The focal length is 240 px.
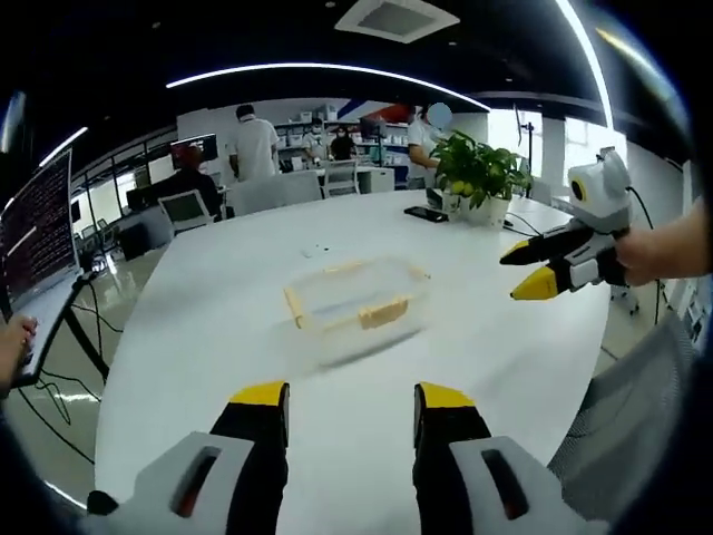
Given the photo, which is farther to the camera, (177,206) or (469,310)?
(177,206)

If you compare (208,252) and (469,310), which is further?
(208,252)

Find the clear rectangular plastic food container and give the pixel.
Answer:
(357, 307)

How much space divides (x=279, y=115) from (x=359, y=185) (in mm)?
3152

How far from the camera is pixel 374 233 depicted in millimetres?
662

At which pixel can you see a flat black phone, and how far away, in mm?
(425, 213), 811 mm

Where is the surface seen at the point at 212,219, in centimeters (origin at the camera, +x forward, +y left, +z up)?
(179.5, 124.2, 51.7)

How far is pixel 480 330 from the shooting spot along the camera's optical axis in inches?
12.06

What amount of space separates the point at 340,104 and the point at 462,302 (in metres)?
6.358

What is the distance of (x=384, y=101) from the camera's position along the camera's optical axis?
476.1 cm

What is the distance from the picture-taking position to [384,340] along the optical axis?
0.306 metres

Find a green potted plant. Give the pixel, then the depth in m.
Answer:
[481,173], 0.633 m

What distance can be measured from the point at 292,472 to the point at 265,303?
0.283 m

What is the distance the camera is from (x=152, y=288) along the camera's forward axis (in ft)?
1.472

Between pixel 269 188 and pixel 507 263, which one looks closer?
pixel 507 263

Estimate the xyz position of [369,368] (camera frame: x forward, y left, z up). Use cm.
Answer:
(26.7, -2.1, -10.9)

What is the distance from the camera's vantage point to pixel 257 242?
0.651 m

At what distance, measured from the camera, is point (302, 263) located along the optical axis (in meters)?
0.514

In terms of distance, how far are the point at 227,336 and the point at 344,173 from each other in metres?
3.208

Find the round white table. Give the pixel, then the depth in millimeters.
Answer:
(202, 334), 315 millimeters

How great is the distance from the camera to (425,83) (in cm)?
359.8
